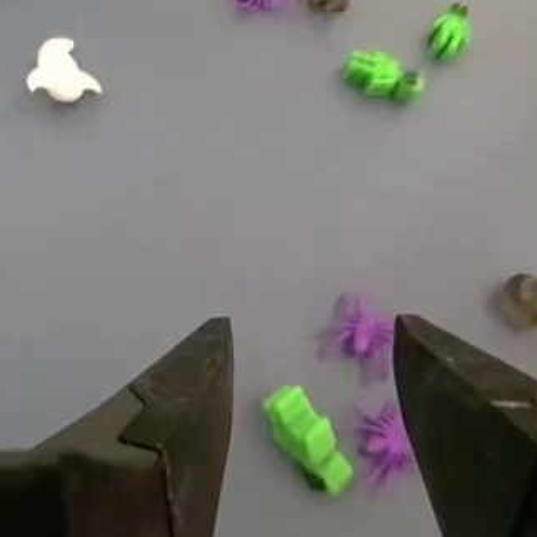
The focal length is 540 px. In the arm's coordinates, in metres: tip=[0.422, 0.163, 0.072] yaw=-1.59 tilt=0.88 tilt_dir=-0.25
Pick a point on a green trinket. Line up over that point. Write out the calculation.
Green trinket: at (307, 434)
Going straight down, the gripper lands at: (230, 417)
Gap right in the image ≈ 0.019 m
Gap up in the image ≈ -0.007 m
Image right, in the arm's axes = (cos(yaw), sin(yaw)) = (cos(-1.59), sin(-1.59)) = (-0.019, -1.000)
Image up, in the arm's axes = (-sin(yaw), cos(yaw)) = (1.000, -0.019)
Move = gap right × image right + gap up × image up = 0.019 × (-0.019, -1.000) + (-0.007) × (1.000, -0.019) = (-0.007, -0.019) m
New position = tip + move = (0.422, 0.163) + (-0.007, -0.019) = (0.415, 0.144) m
Length of the move = √((-0.007)² + (-0.019)²) = 0.02025 m
Already lined up (within 0.02 m)? 0.02025 ≥ 0.02, so no
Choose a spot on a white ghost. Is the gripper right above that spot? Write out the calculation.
White ghost: at (62, 72)
Going straight down, the gripper lands at: (230, 417)
Gap right in the image ≈ -0.068 m
Gap up in the image ≈ 0.113 m
Image right, in the arm's axes = (cos(yaw), sin(yaw)) = (cos(-1.59), sin(-1.59)) = (-0.019, -1.000)
Image up, in the arm's axes = (-sin(yaw), cos(yaw)) = (1.000, -0.019)
Move = gap right × image right + gap up × image up = -0.068 × (-0.019, -1.000) + 0.113 × (1.000, -0.019) = (0.114, 0.066) m
New position = tip + move = (0.422, 0.163) + (0.114, 0.066) = (0.536, 0.229) m
Length of the move = √(0.114² + 0.066²) = 0.132 m
Lined up (within 0.02 m)? 0.132 ≥ 0.02, so no
